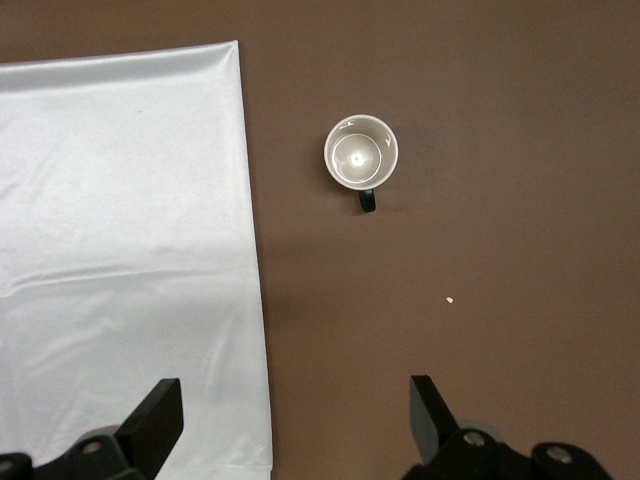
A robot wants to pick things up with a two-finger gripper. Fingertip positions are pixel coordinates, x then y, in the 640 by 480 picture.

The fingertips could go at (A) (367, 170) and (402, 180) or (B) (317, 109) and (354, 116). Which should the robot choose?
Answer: A

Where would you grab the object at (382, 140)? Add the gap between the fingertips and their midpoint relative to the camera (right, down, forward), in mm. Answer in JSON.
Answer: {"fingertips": [[372, 155], [410, 162]], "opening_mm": 54, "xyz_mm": [98, -117, 548]}

